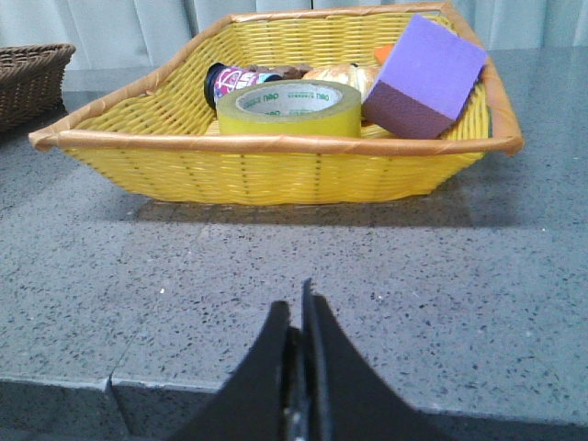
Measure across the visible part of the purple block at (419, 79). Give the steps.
Physical size ≈ 6.2 cm
Opposite edges: (385, 62), (465, 104)
Size in pixels = √((465 - 385)² + (104 - 62)²) = 90 px
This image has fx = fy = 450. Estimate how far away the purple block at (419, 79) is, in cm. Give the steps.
Depth = focal length × physical size / size in pixels = 450 × 6.2 / 90 = 31.0 cm
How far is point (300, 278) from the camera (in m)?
0.247
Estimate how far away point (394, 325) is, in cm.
21.2
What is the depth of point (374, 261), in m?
0.254
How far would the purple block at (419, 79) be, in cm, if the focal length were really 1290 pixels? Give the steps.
Depth = focal length × physical size / size in pixels = 1290 × 6.2 / 90 = 88.9 cm
